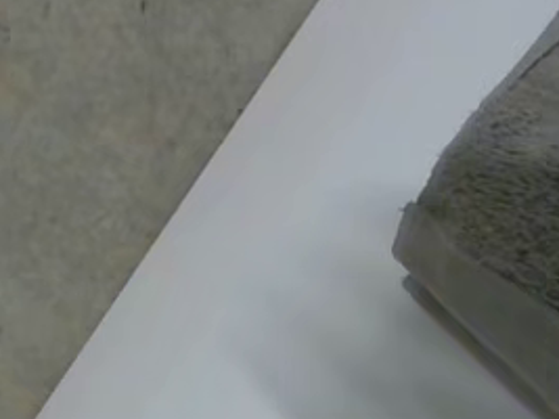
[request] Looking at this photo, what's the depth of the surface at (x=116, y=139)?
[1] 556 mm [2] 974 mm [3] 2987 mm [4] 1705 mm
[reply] 1
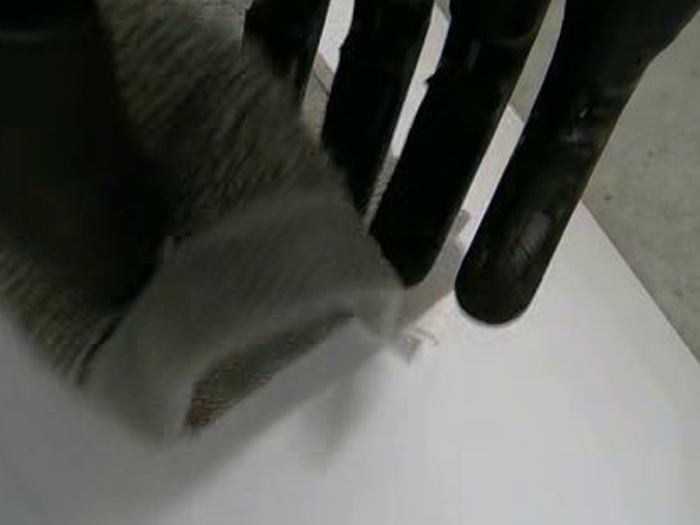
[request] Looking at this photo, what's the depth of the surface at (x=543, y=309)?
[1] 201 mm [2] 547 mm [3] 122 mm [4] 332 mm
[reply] 4
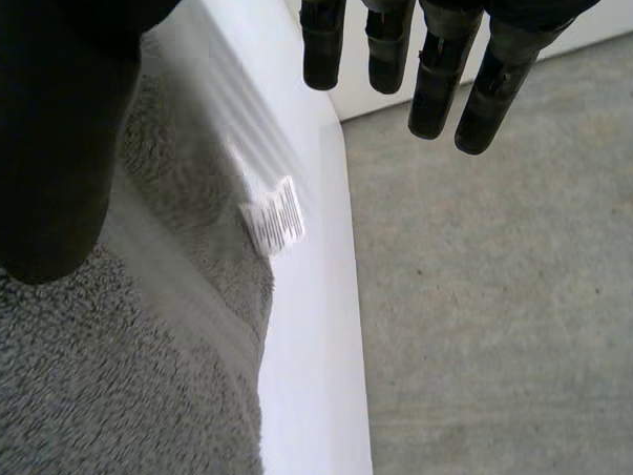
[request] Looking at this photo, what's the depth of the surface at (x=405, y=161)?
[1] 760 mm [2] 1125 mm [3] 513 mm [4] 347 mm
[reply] 1
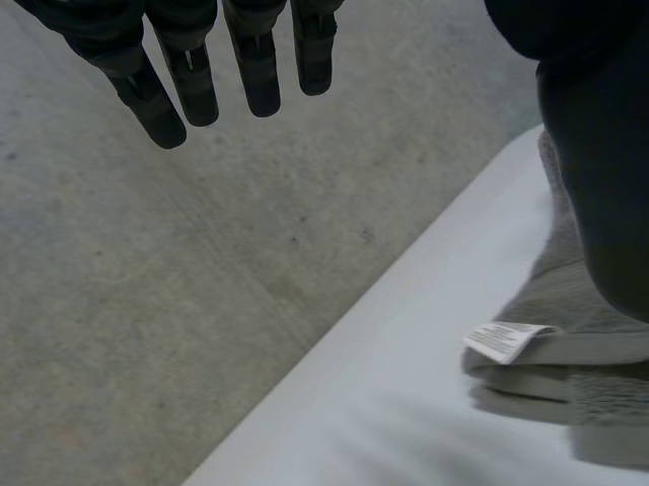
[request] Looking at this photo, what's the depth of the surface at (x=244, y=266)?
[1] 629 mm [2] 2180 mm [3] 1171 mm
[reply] 1
